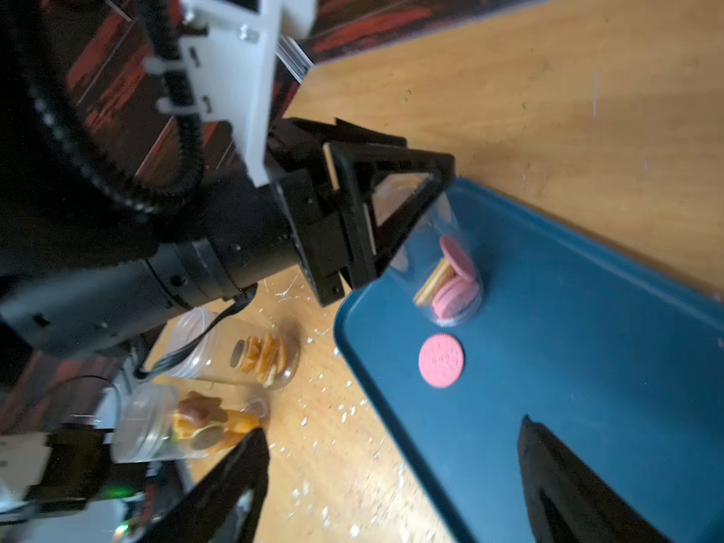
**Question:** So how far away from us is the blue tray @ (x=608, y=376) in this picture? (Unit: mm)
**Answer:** The blue tray @ (x=608, y=376) has a depth from the camera of 191 mm.

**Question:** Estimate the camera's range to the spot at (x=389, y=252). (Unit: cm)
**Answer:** From the lens, the spot at (x=389, y=252) is about 16.0 cm away.

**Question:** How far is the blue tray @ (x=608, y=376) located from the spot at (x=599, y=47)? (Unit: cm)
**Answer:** The distance of the blue tray @ (x=608, y=376) from the spot at (x=599, y=47) is about 30.9 cm.

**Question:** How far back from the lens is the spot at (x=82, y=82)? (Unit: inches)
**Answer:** Along the camera's viewing axis, the spot at (x=82, y=82) is 22.7 in out.

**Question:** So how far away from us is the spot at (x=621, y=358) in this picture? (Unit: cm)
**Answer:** From the lens, the spot at (x=621, y=358) is about 19.0 cm away.

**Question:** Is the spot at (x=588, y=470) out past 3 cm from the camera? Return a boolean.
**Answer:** True

